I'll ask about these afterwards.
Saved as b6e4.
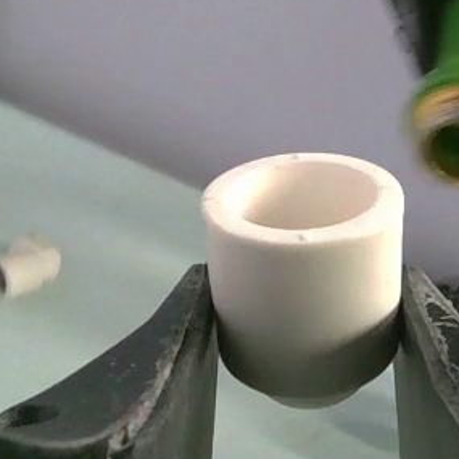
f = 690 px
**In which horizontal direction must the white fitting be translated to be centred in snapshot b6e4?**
Left.

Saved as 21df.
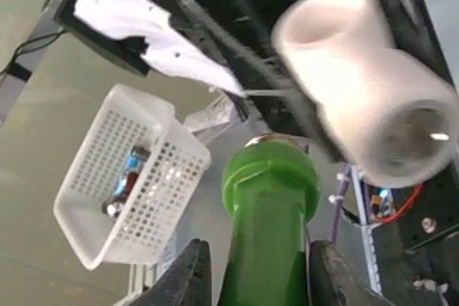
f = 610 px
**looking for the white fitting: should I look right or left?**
Right.

